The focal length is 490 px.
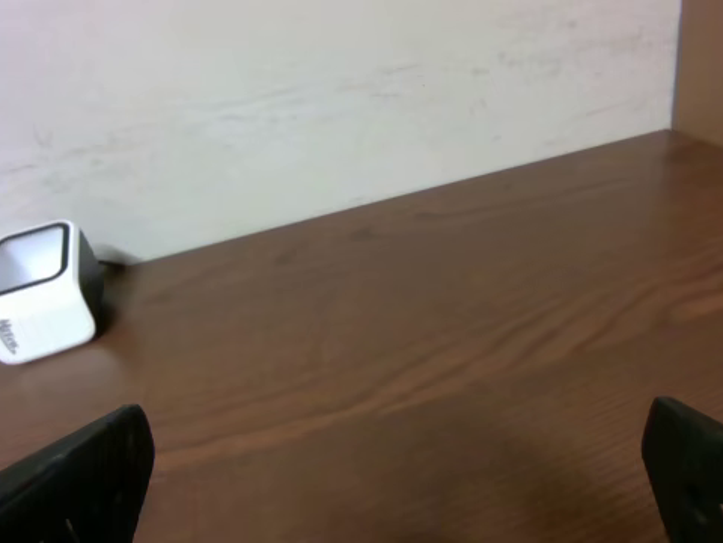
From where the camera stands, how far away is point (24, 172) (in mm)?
536

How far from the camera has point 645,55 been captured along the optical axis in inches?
24.13

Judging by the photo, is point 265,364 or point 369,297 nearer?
point 265,364

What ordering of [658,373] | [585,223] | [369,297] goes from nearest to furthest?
[658,373]
[369,297]
[585,223]

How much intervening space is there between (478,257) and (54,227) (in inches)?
16.84

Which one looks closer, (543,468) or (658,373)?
(543,468)

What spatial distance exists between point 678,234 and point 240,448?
424mm

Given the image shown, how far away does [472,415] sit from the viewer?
1.022ft

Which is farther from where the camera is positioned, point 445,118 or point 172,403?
point 445,118

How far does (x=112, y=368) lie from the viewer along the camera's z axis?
435 mm

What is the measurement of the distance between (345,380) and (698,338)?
0.252 metres

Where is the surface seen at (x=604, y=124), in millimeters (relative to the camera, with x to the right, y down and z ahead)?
(334, -201, 648)

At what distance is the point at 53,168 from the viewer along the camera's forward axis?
539 millimetres

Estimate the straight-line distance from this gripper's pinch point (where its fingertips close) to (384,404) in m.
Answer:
0.247

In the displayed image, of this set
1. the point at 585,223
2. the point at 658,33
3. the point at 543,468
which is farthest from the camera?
the point at 658,33

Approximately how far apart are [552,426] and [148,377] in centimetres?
31.7

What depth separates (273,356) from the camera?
406mm

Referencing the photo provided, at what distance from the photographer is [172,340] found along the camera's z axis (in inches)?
17.95

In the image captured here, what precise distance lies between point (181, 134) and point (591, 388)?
47.8cm

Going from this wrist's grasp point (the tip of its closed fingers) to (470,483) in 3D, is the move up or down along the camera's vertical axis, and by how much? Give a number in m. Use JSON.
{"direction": "down", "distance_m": 0.084}

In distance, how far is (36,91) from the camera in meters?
0.503

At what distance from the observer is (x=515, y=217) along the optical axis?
530mm

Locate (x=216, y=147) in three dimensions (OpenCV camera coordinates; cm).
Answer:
(-16.3, -14.1, 56.2)

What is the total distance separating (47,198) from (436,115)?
45.3 centimetres

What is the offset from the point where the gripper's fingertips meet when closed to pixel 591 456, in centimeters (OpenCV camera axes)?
(12.5, 7.0, 17.4)

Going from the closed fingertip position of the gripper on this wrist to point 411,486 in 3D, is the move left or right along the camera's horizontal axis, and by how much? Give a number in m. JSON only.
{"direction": "right", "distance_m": 0.024}

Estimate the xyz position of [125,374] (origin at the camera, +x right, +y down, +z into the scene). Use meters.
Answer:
(-0.199, 0.087, 0.424)
